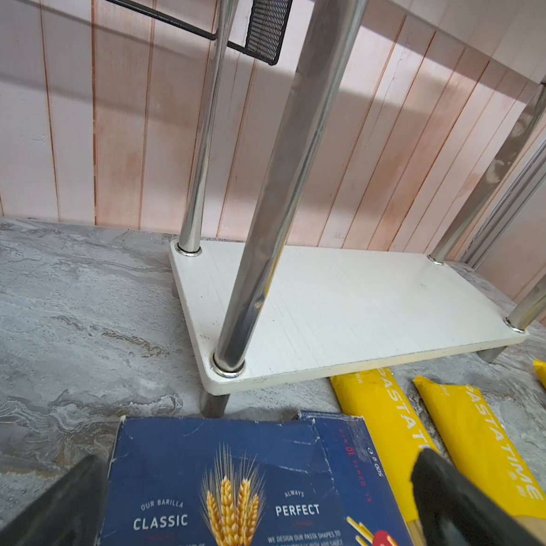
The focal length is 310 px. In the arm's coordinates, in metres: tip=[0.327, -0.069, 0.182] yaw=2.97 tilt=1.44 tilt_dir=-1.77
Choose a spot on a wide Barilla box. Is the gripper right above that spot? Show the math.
Wide Barilla box: at (231, 496)
Where the gripper would land: below the image
Error right in the image ≈ 0.009 m
Error up in the image ≈ 0.034 m
Image right, in the arm's axes = (cos(yaw), sin(yaw)) = (cos(2.97), sin(2.97)) = (-0.985, 0.171)
Image up, in the arm's axes = (-sin(yaw), cos(yaw)) = (-0.171, -0.985)
Move = error right × image right + error up × image up = 0.009 × (-0.985, 0.171) + 0.034 × (-0.171, -0.985) = (-0.015, -0.032) m
Target = tip + move = (0.327, -0.069) + (-0.015, -0.032) = (0.312, -0.101) m
Distance to move = √((-0.015)² + (-0.032)²) = 0.035 m
Lined up (within 0.02 m)? 0.035 ≥ 0.02, so no
